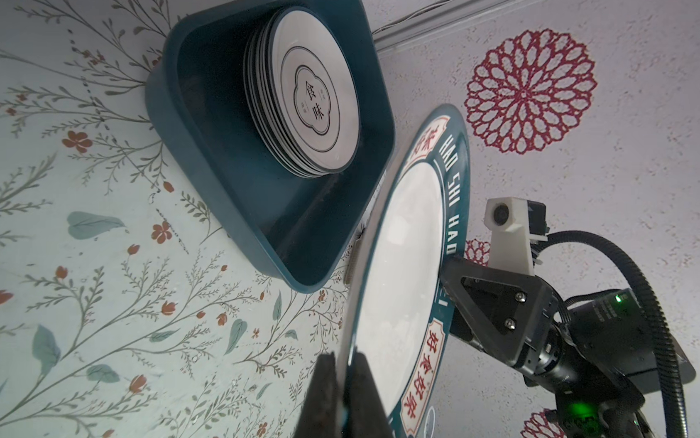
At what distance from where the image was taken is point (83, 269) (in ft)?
0.617

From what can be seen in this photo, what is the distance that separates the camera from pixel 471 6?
531 mm

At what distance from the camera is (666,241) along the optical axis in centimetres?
50.2

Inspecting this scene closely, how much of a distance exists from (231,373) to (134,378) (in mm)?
92

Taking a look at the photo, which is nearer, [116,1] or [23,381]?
[23,381]

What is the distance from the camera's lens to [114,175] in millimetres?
204

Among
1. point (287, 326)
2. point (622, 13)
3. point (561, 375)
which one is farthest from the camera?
point (622, 13)

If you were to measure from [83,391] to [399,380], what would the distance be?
0.214 m

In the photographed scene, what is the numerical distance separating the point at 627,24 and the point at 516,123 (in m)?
0.194

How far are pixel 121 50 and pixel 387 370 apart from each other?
0.287 meters

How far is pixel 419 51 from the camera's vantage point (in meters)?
0.615

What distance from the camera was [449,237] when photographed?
0.211 meters

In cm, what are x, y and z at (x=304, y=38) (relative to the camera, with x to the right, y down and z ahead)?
(-5.3, -19.7, 31.6)

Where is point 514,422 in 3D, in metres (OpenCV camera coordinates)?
(0.401, 0.464, 0.709)

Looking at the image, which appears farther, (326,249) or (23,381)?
(326,249)

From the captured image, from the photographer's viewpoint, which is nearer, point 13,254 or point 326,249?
point 13,254

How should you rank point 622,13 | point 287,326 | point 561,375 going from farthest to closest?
point 622,13 > point 287,326 > point 561,375

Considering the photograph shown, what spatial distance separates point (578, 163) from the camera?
0.532 meters

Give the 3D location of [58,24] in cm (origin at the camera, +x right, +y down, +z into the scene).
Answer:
(-19.7, -12.4, 17.6)

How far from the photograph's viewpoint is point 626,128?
19.25 inches

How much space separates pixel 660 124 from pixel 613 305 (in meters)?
0.420

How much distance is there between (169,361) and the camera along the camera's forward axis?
236 mm

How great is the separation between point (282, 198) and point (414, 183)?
231 mm
